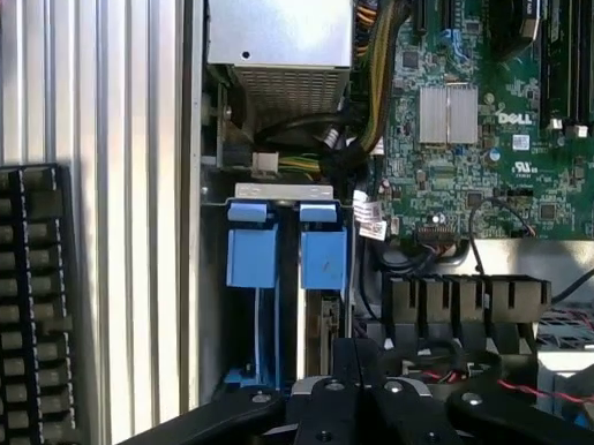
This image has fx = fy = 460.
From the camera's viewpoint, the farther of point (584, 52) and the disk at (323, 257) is point (584, 52).
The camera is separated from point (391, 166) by 13.6 inches.
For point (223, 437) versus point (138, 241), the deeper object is point (138, 241).
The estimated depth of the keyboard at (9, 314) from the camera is 13.4 inches.
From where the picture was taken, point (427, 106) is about 13.2 inches away.
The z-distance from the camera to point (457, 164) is 13.5 inches.
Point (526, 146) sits 13.5 inches from the camera.
